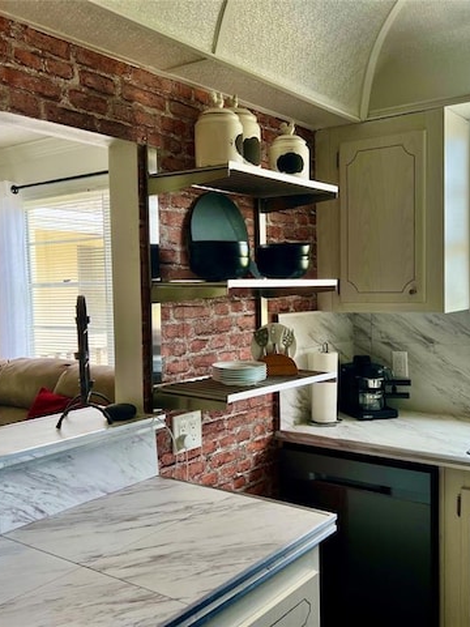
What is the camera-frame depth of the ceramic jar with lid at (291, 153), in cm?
221.9
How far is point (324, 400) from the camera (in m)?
2.613
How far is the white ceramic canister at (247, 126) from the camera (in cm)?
203.1
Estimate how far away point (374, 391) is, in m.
2.754
